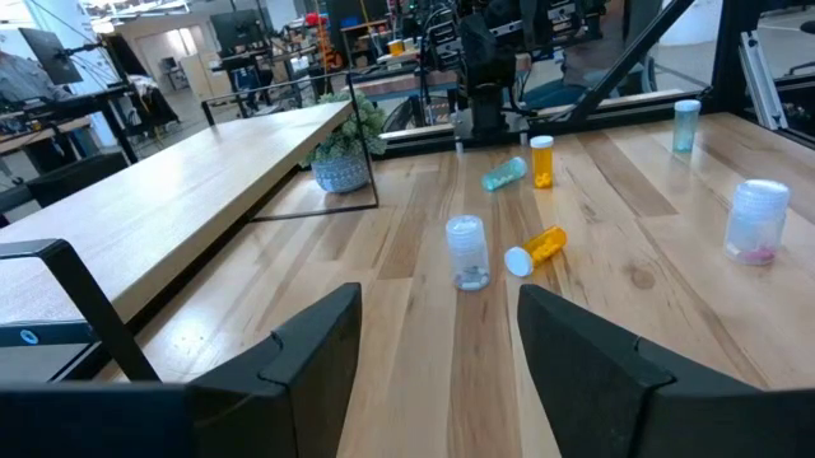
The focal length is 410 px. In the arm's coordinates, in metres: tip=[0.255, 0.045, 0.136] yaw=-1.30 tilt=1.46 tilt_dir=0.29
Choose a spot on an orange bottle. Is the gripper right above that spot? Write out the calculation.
Orange bottle: pixel (525, 256)
Spot straight below the gripper: below the picture
Offset right in the picture ≈ 0.065 m
Offset up in the picture ≈ 0.228 m
Picture right, in the arm's axes = (cos(yaw), sin(yaw)) = (cos(-1.30), sin(-1.30)) = (0.267, -0.964)
Picture up, in the arm's axes = (-sin(yaw), cos(yaw)) = (0.964, 0.267)
Move = offset right · picture right + offset up · picture up = 0.065 · (0.267, -0.964) + 0.228 · (0.964, 0.267) = (0.237, -0.002) m
New position = tip + move = (0.255, 0.045) + (0.237, -0.002) = (0.492, 0.043) m
Length of the move = √(0.237² + (-0.002)²) = 0.237 m
Lined up (within 0.02 m)? 0.237 ≥ 0.02, so no
